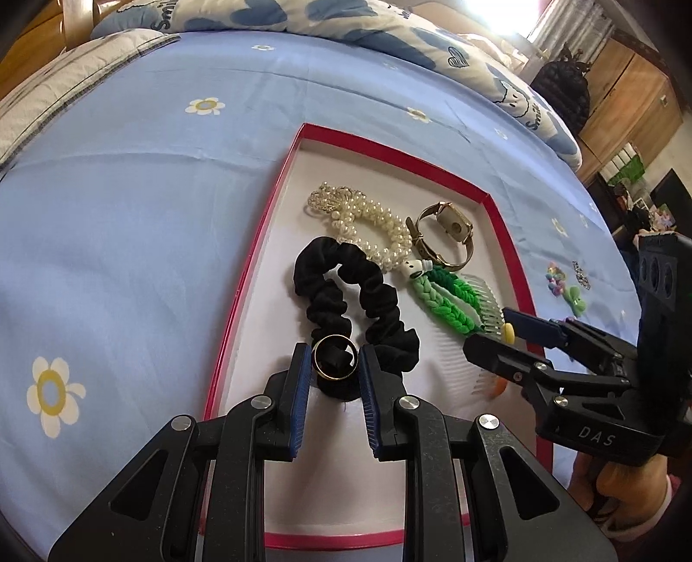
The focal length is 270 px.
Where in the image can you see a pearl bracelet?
[368, 225]

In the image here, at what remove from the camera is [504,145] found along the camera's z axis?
447mm

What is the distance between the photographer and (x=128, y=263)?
12.7 cm

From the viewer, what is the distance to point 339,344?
12.9 centimetres

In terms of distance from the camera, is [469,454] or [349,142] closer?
[469,454]

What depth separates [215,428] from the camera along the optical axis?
0.07 m

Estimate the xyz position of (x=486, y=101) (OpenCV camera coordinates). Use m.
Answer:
(0.489, -0.585, 0.599)

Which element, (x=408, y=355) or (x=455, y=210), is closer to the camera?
(x=408, y=355)

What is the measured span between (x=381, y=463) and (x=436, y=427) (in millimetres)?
69

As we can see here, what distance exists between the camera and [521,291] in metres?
0.19

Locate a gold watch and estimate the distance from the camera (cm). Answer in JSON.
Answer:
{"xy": [445, 233], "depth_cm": 22.3}

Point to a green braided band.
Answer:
(450, 298)

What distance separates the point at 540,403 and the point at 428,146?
0.33 metres

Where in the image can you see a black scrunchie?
(346, 298)

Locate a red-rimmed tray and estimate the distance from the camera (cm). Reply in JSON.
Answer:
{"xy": [242, 276], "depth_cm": 12.1}

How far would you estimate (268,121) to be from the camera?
0.769 feet

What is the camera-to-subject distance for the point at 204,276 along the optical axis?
139 millimetres

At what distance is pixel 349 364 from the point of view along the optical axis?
12.4 cm

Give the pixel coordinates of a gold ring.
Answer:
(335, 356)

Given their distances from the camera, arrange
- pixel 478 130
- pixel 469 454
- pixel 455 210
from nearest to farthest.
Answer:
pixel 469 454
pixel 455 210
pixel 478 130

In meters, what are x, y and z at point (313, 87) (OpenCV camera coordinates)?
(-0.028, -0.279, 0.303)

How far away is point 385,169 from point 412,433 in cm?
23.2

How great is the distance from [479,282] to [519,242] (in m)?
0.15
